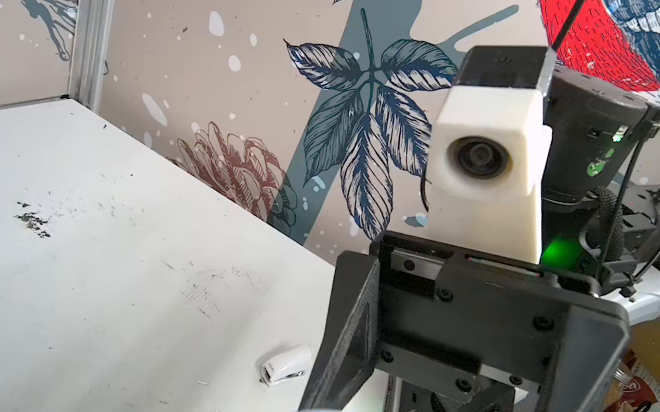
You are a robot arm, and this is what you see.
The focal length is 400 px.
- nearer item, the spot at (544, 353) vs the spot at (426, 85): the spot at (544, 353)
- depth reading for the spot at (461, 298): 175 mm
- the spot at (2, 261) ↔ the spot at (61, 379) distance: 157 mm
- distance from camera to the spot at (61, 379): 347 mm
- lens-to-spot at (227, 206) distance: 703 mm
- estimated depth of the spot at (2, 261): 415 mm
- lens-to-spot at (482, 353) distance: 187 mm
